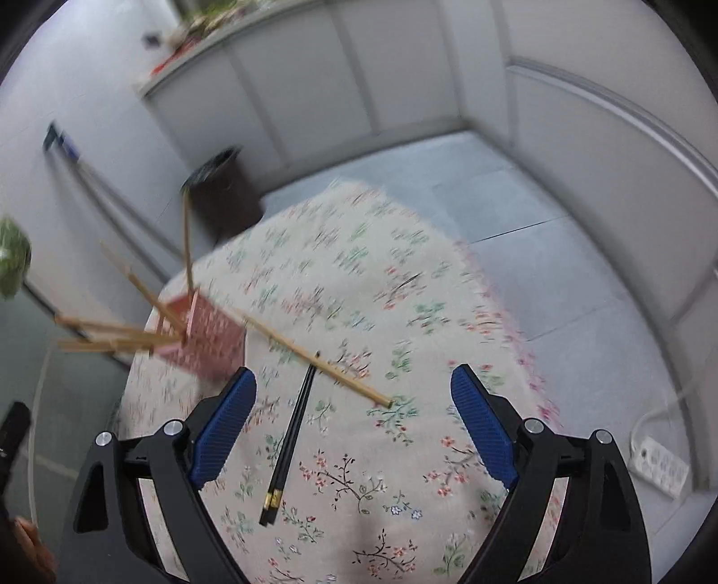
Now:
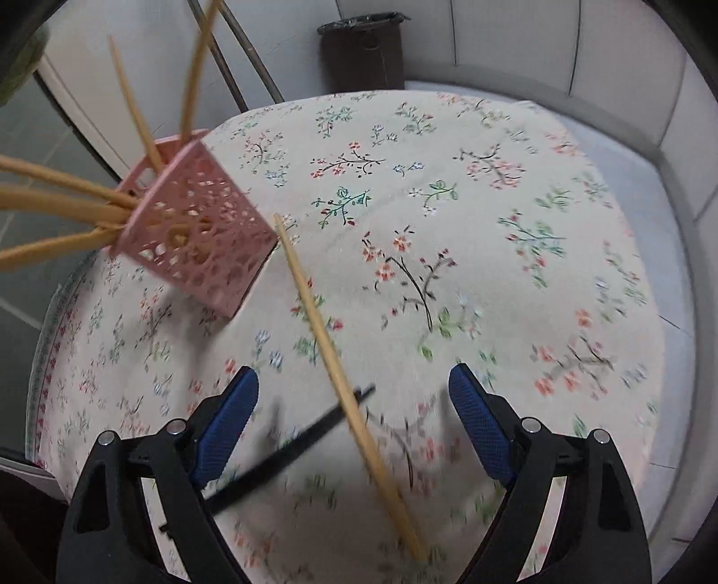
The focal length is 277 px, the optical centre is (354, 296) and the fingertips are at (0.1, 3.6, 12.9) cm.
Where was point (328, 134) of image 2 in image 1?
[238, 270]
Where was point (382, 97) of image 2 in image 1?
[255, 232]
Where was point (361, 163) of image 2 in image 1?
[263, 275]
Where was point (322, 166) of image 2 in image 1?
[245, 287]
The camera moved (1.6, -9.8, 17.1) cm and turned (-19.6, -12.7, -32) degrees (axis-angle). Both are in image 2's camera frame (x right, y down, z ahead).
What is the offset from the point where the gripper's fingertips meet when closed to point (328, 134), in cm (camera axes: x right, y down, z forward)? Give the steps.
In image 1: (238, 270)
Lens distortion: too large to triangulate
Depth ≈ 22.9 cm
Right of the camera ≈ -2.4 cm
Down from the camera ≈ -15.3 cm
From the fingertips = (right, down, depth) − fingertips = (-2.4, -15.3, 22.9) − (0.1, 3.6, 12.9) = (-2.5, -18.9, 10.0) cm
Would the fingertips close on that exact spot? no
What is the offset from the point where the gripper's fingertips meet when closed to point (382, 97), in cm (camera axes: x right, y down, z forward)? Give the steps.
In image 1: (255, 232)
Lens distortion: too large to triangulate
Depth ≈ 23.3 cm
Right of the camera ≈ 3.0 cm
Down from the camera ≈ -20.8 cm
From the fingertips = (right, down, depth) − fingertips = (3.0, -20.8, 23.3) − (0.1, 3.6, 12.9) = (2.9, -24.4, 10.4) cm
Would the fingertips close on that exact spot? no
